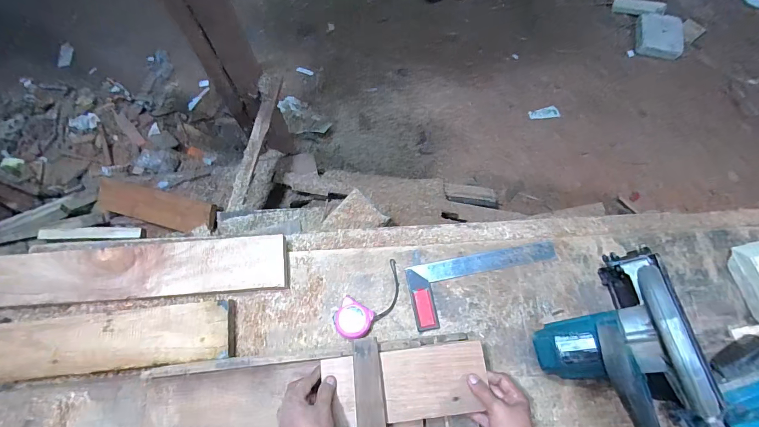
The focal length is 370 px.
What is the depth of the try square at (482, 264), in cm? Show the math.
Edges: (407, 288), (555, 257)
Real size ≈ 29.3 cm
Size in pixels = √((555 − 407)² + (288 − 257)²) = 151 px
Depth = focal length × real size / size in pixels = 370 × 29.3 / 151 = 71.8 cm
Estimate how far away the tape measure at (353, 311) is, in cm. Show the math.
Edges: (336, 331), (397, 271)
Real size ≈ 16.4 cm
Size in pixels = √((397 − 336)² + (331 − 271)²) = 86 px
Depth = focal length × real size / size in pixels = 370 × 16.4 / 86 = 70.6 cm
